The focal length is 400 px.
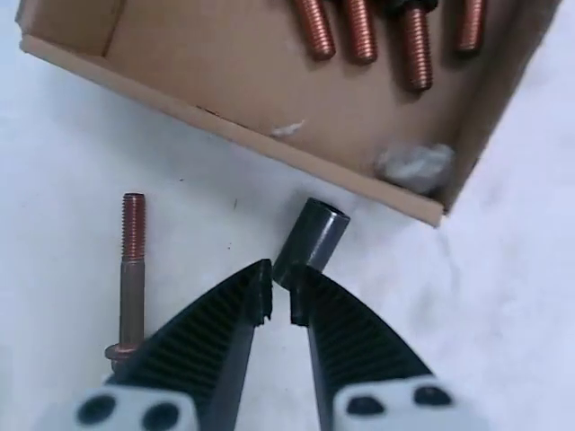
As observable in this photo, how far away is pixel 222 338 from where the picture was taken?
0.097 m

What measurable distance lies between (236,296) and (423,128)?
0.310 ft

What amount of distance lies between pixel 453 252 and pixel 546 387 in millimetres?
58

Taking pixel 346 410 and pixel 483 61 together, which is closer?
pixel 346 410

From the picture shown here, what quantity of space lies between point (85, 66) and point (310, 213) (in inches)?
3.57

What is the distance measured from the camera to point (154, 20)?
17.1 cm

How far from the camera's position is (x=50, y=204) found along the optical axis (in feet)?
0.596

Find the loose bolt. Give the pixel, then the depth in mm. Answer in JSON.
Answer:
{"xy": [132, 269], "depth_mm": 173}

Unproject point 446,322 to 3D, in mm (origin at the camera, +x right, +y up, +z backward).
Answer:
(56, -40, -152)

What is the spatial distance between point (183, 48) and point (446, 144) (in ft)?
0.371

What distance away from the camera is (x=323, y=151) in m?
0.161

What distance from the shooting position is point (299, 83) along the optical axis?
0.162m

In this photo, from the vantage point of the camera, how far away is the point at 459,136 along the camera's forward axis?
14.8 cm

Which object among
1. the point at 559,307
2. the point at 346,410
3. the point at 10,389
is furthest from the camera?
the point at 10,389

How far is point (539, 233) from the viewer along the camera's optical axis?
14.5 centimetres

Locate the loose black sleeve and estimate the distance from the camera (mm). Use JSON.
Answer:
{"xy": [313, 241], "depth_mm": 151}

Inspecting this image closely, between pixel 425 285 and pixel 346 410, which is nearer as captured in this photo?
pixel 346 410

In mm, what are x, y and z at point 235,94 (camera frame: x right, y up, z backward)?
(-25, 50, -166)

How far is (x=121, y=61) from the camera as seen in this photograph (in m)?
0.174
